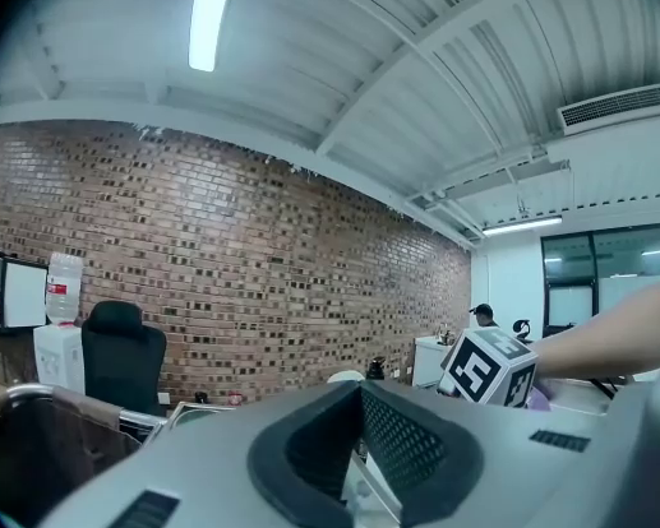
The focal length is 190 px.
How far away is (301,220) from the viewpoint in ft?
9.04

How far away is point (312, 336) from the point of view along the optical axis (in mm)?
2622

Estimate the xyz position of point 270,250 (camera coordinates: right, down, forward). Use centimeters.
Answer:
(-77.3, -17.6, 249.7)

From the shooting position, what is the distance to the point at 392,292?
346.8cm

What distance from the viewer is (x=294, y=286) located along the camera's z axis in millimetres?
2582

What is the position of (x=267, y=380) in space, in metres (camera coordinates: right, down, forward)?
(-0.864, 1.497, 2.266)

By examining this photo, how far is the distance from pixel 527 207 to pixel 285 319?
6093 mm

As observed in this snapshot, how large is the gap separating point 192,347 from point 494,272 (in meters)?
7.14

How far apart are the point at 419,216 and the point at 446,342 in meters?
2.88

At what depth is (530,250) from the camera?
3.76 metres

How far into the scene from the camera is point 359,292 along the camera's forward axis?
10.147 feet

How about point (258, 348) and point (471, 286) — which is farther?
point (471, 286)

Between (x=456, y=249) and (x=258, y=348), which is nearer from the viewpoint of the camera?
(x=258, y=348)

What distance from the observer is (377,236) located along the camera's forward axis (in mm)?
3416

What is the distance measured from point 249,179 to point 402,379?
4476mm

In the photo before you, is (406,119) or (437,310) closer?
(406,119)

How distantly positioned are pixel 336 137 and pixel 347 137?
39.0cm

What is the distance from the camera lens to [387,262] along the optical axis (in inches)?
137.13

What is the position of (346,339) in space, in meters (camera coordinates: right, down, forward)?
(0.238, 1.192, 2.878)

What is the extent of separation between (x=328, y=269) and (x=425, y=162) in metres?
2.66

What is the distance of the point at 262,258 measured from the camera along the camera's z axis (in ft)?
8.01
